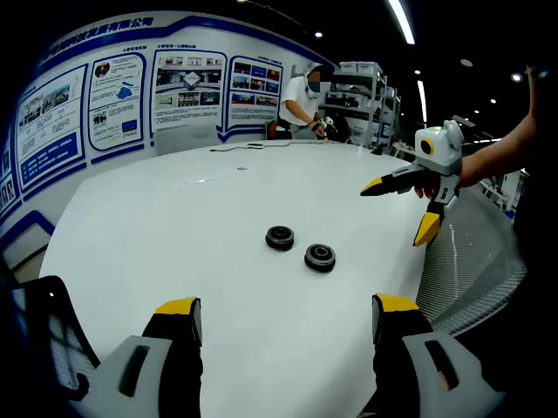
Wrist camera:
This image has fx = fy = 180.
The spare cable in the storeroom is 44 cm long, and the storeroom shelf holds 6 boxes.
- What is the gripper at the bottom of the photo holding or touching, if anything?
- The gripper isn't holding or touching anything.
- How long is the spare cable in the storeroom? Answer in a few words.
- 44 cm
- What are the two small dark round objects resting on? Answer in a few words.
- A white tabletop
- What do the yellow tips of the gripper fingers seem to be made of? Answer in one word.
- Plastic
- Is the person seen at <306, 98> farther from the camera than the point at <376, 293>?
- yes
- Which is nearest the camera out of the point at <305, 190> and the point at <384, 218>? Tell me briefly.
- The nearer one is the point at <384, 218>.
